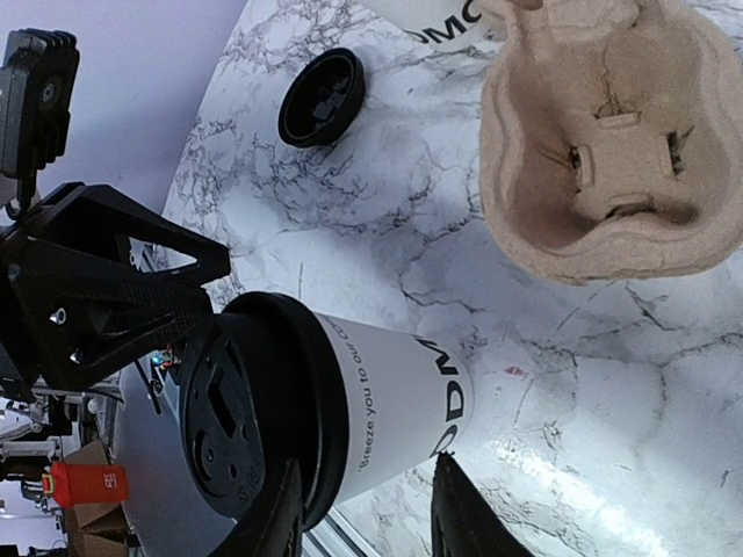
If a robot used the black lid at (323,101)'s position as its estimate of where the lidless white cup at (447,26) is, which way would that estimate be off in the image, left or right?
Left
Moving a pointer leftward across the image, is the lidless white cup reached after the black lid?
No
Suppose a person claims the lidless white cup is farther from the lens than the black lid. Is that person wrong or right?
Wrong
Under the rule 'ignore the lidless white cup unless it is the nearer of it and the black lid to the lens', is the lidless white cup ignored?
No
